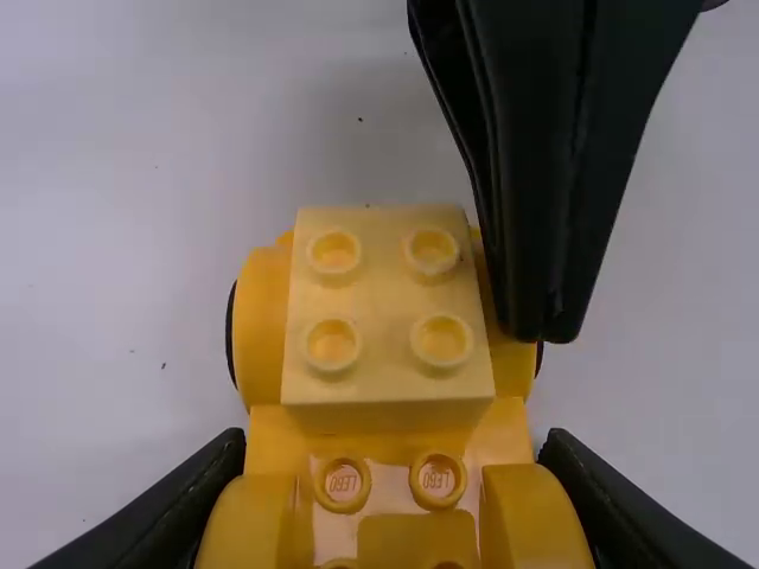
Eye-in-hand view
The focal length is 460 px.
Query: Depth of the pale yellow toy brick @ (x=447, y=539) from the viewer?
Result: approx. 7.5 cm
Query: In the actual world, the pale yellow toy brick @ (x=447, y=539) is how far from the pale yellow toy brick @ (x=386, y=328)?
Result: approx. 3.6 cm
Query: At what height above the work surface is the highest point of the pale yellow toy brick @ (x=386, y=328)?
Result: approx. 4.2 cm
